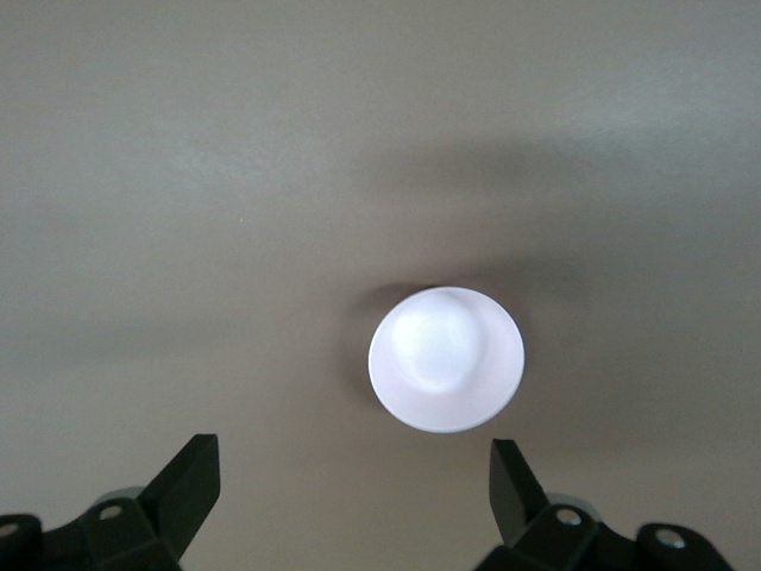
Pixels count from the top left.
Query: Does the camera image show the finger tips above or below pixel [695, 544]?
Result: above
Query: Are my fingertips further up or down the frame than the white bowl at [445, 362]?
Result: down
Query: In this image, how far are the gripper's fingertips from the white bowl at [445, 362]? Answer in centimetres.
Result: approx 24.3 cm
